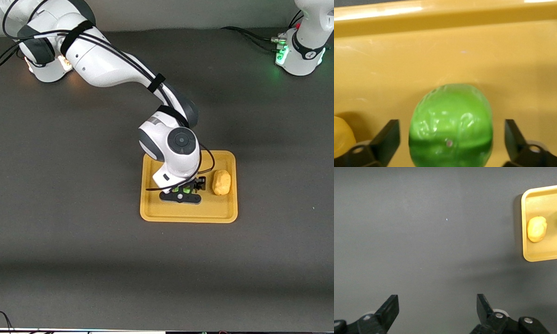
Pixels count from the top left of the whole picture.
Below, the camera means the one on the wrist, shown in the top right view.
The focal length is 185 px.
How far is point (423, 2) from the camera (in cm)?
15.8
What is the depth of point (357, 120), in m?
0.195
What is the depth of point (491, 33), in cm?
18.6
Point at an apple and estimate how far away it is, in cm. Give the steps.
Pixel: (450, 129)
Edge pixels: (409, 129), (492, 129)
Size in pixels = 492 - 409 = 83 px
True size ≈ 6.0 cm
Distance = focal length * true size / size in pixels = 185 * 6.0 / 83 = 13.4 cm
